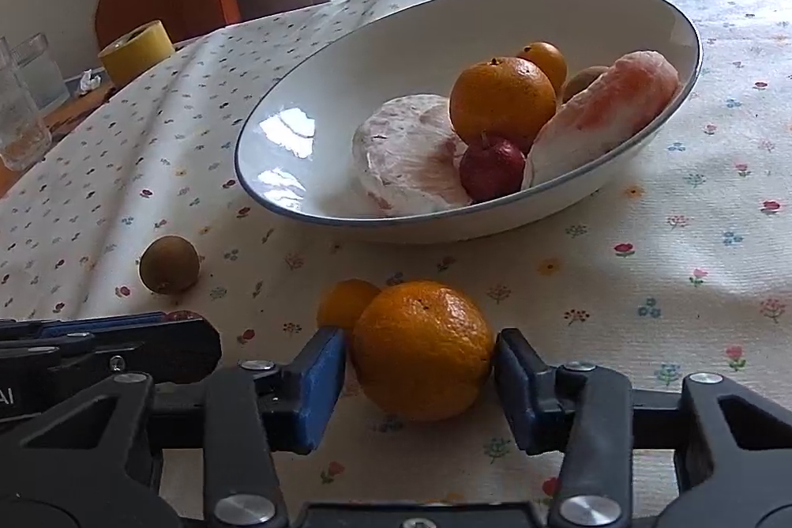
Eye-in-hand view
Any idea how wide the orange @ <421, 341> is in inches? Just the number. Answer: 1.3
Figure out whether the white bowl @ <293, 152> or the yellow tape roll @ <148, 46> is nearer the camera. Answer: white bowl
